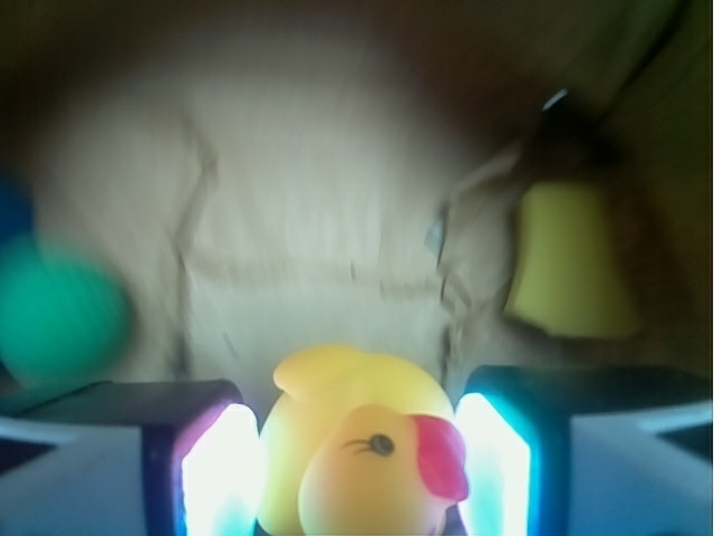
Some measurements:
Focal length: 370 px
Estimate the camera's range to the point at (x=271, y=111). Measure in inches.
5.9 in
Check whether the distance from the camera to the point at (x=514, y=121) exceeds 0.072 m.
yes
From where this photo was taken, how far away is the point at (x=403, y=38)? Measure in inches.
6.4 in
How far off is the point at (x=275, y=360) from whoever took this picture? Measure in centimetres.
13.3 cm
